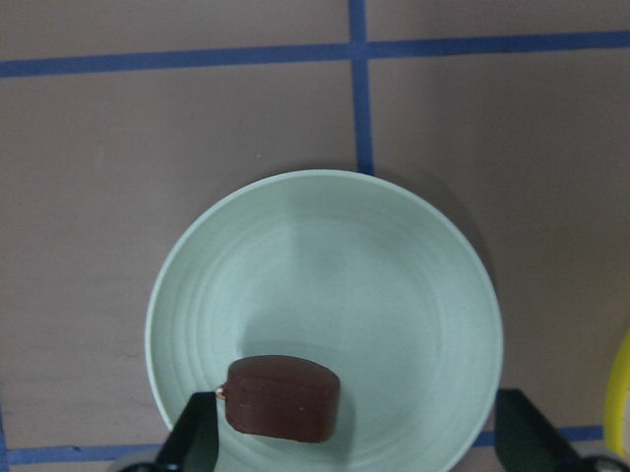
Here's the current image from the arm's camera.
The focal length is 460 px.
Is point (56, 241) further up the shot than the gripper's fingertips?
yes
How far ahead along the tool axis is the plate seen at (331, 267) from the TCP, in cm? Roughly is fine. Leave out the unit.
12
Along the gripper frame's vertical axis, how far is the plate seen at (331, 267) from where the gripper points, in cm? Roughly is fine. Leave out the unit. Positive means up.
3
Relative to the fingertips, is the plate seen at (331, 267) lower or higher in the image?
higher
